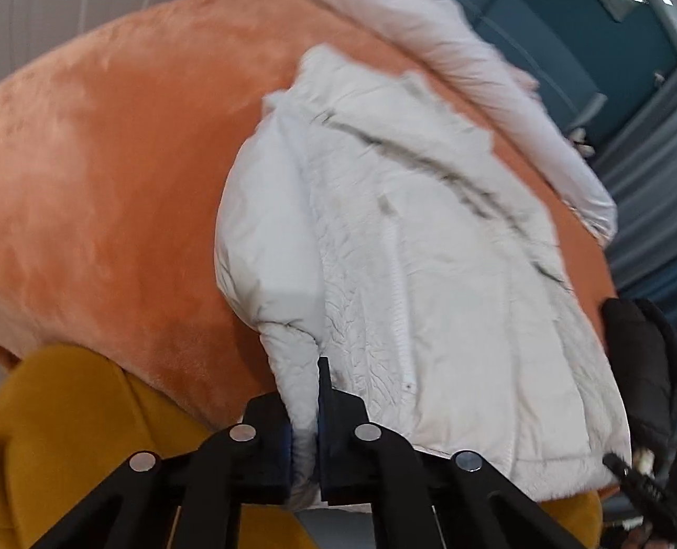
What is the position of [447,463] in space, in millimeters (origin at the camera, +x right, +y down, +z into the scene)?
(29, 48, 69)

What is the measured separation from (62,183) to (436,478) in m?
0.287

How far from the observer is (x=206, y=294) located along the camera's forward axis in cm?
20.4

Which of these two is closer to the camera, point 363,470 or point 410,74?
point 363,470

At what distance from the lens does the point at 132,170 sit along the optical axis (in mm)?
212

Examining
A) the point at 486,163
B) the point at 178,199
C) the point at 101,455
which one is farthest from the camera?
the point at 486,163

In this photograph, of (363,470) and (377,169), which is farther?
(377,169)

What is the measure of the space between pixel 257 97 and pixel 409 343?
321 millimetres

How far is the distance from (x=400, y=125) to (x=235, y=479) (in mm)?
396

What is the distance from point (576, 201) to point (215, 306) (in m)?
1.363

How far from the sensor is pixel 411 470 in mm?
63

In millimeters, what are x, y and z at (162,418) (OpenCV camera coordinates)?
(-101, 83, 154)

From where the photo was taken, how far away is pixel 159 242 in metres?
0.201

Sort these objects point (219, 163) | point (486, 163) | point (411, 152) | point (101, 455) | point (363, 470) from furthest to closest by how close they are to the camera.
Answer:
point (486, 163) > point (411, 152) > point (219, 163) > point (101, 455) > point (363, 470)

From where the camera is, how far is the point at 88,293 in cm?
16.0

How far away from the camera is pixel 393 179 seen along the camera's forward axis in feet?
1.083

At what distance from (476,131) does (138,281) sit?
62.1 centimetres

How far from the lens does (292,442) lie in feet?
0.262

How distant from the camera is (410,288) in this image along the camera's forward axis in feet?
0.870

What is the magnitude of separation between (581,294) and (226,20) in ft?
3.235

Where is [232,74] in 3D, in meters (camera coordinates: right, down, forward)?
(-0.129, -0.259, 0.340)

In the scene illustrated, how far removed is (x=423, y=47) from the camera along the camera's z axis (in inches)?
31.55

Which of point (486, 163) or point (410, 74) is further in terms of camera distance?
point (410, 74)
